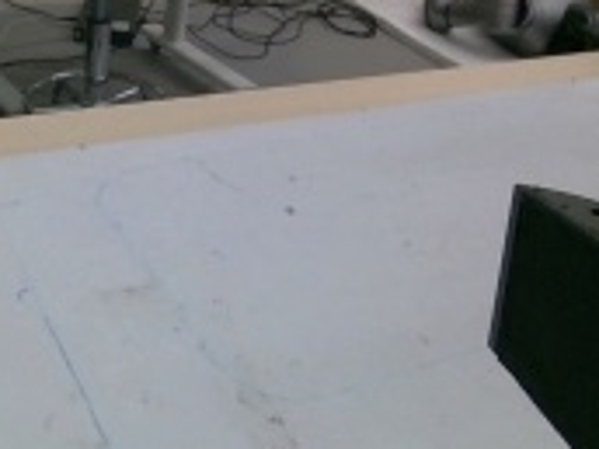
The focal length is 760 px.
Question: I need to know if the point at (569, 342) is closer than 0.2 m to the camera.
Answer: yes

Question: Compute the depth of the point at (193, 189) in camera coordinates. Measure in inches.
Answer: around 15.9 in

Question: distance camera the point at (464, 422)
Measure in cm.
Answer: around 30.2 cm

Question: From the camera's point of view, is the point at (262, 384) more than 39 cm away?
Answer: no

